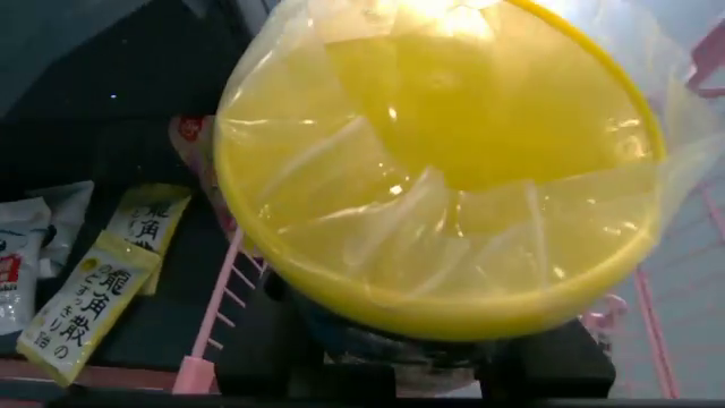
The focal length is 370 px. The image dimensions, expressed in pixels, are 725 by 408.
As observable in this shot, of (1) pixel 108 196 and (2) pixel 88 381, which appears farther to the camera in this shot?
(1) pixel 108 196

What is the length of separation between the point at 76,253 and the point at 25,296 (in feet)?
0.277

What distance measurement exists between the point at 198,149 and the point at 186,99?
6.3 cm

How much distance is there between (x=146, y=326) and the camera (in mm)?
532

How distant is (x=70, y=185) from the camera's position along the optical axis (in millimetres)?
674

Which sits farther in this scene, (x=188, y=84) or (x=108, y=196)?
(x=108, y=196)

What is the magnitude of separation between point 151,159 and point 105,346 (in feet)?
0.930

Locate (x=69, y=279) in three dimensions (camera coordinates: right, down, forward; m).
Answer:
(-0.438, 0.110, 0.571)

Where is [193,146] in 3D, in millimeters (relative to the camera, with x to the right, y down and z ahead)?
(-212, -75, 480)

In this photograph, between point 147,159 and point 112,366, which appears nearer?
point 112,366

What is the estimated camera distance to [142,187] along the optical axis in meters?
0.656

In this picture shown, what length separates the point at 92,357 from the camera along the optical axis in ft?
1.702

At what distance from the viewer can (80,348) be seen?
0.502m

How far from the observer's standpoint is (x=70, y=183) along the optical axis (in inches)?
26.90

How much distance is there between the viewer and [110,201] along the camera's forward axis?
26.32 inches

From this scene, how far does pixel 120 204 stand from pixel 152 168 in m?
0.090

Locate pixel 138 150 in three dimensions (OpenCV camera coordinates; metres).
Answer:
(-0.352, -0.089, 0.600)

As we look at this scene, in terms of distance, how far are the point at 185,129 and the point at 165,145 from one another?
0.136m

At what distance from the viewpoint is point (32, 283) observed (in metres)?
0.573

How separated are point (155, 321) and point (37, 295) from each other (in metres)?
0.210

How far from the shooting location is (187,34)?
1.230 ft
